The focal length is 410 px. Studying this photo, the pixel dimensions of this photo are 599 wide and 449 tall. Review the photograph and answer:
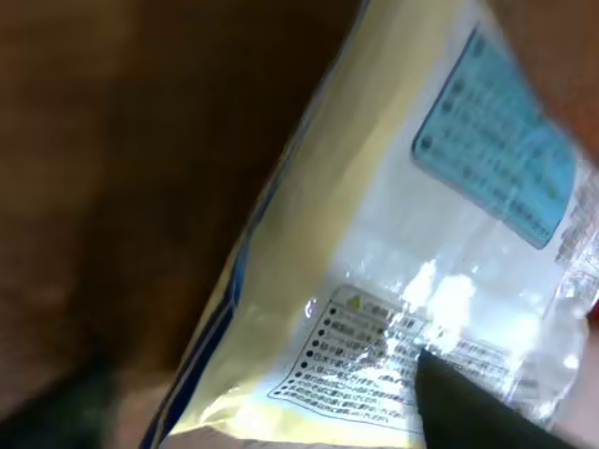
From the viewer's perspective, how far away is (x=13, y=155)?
0.079m

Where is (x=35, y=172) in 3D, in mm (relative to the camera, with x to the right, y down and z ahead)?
(-56, -11, 82)

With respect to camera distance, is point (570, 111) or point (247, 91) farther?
point (570, 111)

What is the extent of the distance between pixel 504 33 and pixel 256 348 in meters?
0.148

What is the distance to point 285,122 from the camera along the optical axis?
11.3 cm

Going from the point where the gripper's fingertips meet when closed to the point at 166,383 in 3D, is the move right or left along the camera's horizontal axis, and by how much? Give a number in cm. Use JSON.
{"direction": "left", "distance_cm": 2.8}

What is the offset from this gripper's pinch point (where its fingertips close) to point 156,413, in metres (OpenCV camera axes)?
(-0.030, 0.018, 0.012)

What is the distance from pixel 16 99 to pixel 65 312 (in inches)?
1.90

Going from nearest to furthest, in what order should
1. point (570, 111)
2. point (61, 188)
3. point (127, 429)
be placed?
point (61, 188)
point (127, 429)
point (570, 111)

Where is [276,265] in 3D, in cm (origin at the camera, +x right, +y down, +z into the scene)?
(-0.5, 0.9, 8.6)

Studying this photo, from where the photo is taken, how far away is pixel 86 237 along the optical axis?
0.090 m

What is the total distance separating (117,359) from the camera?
10.0cm

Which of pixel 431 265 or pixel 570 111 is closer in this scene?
pixel 431 265

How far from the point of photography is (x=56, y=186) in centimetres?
8.4

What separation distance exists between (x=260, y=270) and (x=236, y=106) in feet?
0.147

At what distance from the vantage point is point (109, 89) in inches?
3.41

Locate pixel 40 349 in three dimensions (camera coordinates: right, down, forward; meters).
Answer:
(-0.060, 0.029, 0.089)

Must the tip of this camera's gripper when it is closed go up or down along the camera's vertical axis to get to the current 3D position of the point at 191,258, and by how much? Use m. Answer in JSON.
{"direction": "up", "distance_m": 0.025}

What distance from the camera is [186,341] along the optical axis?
0.360ft

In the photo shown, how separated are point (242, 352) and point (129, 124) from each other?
5.8 cm

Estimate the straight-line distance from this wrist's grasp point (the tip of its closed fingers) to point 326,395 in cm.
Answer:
1.9

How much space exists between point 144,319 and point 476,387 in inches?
3.01

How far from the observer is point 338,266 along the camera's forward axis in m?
0.091

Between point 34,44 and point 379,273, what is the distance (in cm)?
9.0

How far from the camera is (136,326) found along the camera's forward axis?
0.101 m

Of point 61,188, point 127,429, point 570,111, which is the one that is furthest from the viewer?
point 570,111

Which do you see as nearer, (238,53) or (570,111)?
(238,53)
